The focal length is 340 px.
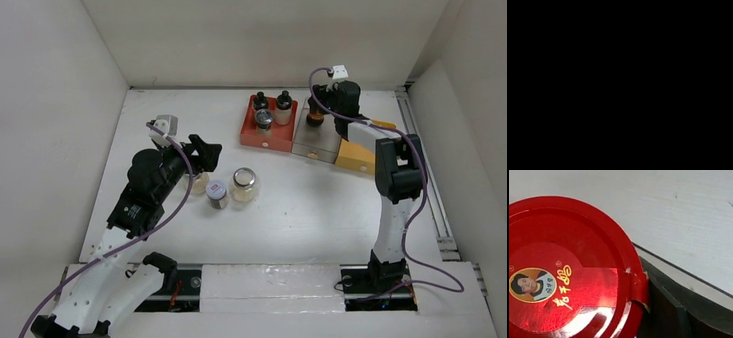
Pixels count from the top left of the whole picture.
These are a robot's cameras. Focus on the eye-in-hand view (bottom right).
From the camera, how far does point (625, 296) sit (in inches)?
4.20

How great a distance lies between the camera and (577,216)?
11.6cm

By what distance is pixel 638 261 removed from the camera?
0.113 meters

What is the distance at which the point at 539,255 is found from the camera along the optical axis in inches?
4.29

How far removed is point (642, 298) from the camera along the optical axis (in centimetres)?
10.8

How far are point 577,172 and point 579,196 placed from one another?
0.024m

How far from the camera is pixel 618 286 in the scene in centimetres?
10.8

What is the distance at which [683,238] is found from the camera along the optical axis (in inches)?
11.19

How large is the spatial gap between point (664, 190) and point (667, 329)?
0.712 feet

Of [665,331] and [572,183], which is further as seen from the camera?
[572,183]

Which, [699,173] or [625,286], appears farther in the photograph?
[699,173]

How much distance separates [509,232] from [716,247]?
205 millimetres

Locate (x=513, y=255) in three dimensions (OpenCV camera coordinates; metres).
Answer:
(-0.035, 0.001, 0.108)

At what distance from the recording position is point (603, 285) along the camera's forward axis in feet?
0.353

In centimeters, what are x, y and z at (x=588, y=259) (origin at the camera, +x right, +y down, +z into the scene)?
(-1.1, 0.2, 11.1)

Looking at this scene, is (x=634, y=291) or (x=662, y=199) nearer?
(x=634, y=291)
